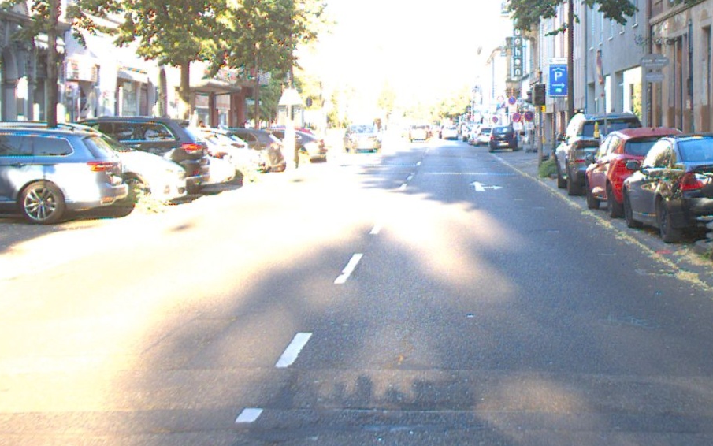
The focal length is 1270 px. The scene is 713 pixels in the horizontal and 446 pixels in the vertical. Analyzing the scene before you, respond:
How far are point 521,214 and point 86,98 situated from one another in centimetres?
2548

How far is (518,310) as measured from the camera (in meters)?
10.9

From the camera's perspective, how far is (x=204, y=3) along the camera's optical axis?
38045mm

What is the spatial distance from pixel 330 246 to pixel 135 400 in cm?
939

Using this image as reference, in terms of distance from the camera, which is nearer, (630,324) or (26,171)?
(630,324)

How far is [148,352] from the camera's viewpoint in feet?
29.8

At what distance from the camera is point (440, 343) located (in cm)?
917

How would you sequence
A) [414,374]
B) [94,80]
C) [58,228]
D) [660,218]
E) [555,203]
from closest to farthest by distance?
[414,374]
[660,218]
[58,228]
[555,203]
[94,80]

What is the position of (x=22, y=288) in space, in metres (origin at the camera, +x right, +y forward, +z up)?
(-3.38, 13.46, -0.62)

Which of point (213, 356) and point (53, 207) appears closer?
point (213, 356)

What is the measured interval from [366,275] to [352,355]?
4641mm

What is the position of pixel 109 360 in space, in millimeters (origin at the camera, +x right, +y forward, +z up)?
(-1625, 8760, -862)

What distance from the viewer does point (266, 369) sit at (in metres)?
8.30

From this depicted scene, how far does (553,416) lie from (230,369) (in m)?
2.34

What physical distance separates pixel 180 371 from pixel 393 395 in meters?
1.68

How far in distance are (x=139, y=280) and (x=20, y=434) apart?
688 centimetres

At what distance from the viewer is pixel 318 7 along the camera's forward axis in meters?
59.5

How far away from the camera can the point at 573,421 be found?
6.73m

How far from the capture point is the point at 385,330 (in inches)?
387

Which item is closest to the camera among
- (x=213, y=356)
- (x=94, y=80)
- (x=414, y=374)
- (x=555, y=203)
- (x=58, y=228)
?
(x=414, y=374)

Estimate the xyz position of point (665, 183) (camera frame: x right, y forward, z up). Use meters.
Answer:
(4.06, 16.48, 0.49)

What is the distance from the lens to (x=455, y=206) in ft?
81.0

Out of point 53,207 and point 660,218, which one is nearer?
point 660,218
